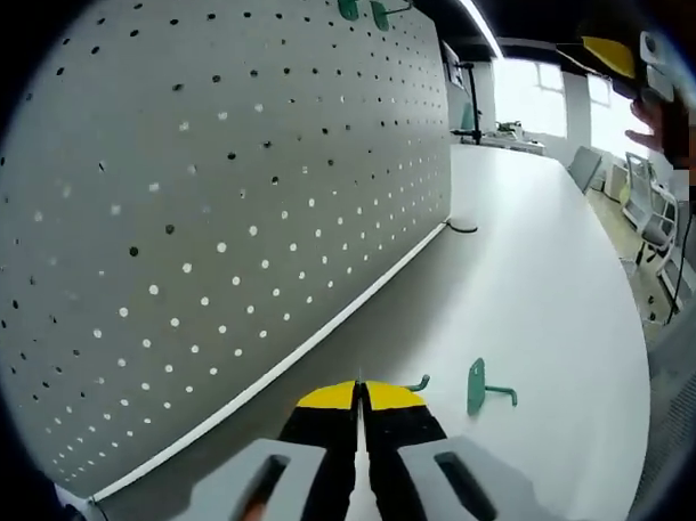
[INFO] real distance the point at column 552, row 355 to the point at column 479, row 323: 9 cm.
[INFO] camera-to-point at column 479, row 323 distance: 21 cm.
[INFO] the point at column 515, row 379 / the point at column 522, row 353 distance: 3 cm.
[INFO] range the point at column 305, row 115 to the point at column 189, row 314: 16 cm.
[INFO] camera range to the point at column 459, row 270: 29 cm.
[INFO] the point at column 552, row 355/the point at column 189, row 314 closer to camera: The point at column 189, row 314.
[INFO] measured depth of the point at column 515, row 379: 15 cm.
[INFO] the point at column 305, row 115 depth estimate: 15 cm.
